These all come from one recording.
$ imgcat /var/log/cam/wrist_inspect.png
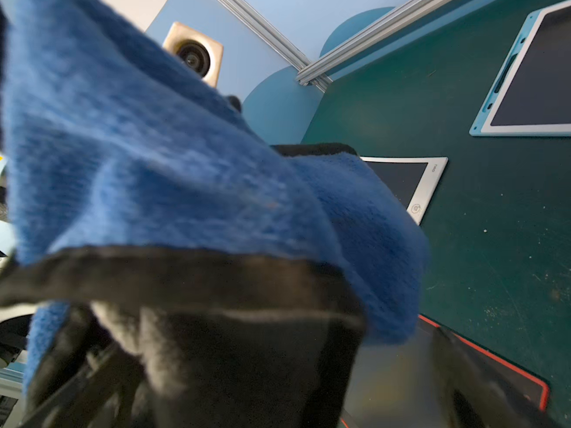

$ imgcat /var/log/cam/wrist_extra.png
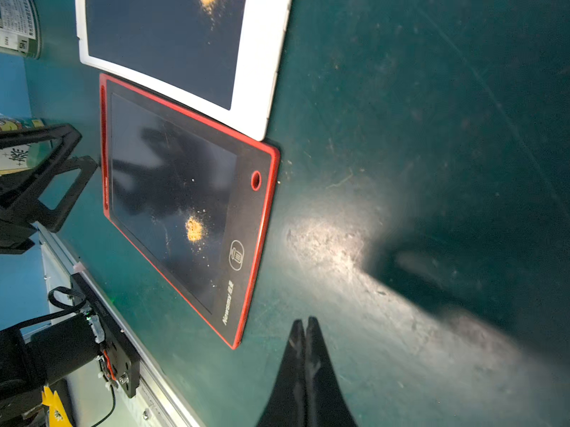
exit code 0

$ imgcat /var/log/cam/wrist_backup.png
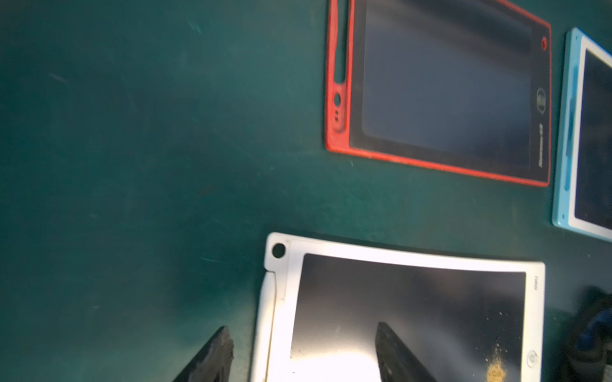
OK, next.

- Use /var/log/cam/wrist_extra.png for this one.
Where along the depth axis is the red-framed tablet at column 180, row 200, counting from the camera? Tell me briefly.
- Maybe 19.8cm.
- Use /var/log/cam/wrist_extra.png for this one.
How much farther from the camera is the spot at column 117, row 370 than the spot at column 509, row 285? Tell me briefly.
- About 25.2cm further away.
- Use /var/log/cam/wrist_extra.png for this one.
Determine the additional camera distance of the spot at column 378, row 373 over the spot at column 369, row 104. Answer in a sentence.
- It's 2.2cm farther away.
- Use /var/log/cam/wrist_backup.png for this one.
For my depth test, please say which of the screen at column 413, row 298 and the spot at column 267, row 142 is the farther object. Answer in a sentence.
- It's the screen at column 413, row 298.
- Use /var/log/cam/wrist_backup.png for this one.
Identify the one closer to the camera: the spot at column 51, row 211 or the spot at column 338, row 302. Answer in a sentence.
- It looks like the spot at column 51, row 211 is nearer.
